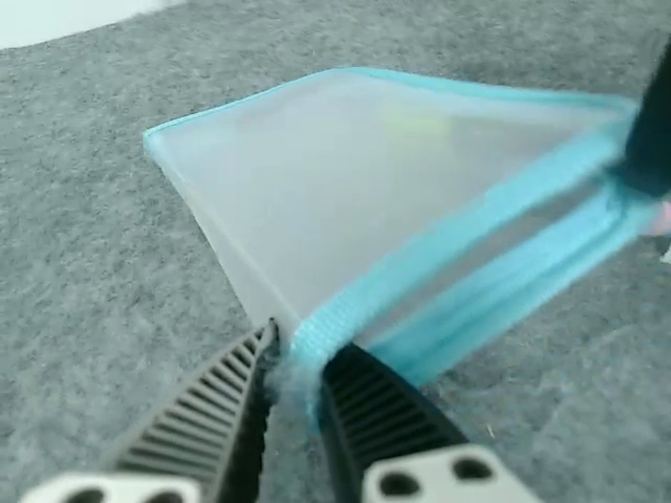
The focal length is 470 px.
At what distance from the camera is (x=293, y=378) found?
4.31 inches

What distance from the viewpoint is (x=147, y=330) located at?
0.214 metres

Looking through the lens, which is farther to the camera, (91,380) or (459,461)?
(91,380)

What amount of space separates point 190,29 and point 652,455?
15.12 inches

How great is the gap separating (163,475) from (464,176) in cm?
17.5

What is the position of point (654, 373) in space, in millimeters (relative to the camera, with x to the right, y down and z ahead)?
(124, 47, 183)

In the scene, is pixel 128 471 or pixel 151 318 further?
pixel 151 318

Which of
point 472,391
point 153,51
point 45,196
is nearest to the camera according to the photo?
point 472,391

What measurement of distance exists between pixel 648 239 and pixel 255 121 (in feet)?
0.670

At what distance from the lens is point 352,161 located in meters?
0.224

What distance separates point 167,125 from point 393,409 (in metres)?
0.259

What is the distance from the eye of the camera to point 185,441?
0.279 feet

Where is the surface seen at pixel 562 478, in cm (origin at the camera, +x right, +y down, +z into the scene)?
(7.9, 7.8, 16.4)

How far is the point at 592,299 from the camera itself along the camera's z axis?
0.203 meters

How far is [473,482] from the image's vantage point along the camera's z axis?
7.4 cm

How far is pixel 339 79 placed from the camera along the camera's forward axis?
292 mm

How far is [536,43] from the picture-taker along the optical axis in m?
0.311
